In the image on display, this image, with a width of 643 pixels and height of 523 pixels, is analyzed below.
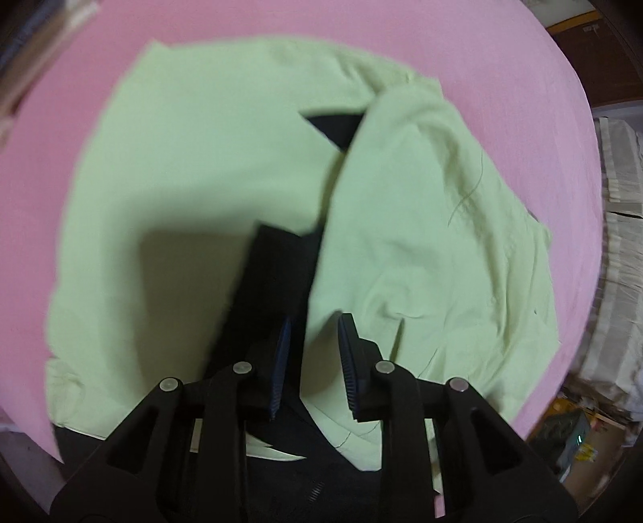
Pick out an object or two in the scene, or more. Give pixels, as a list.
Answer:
- black panel [334,125]
- light green hoodie [209,169]
- pink bedspread [502,60]

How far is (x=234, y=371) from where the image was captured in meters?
0.072

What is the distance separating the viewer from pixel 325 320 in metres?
0.117

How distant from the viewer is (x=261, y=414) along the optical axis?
0.063 m
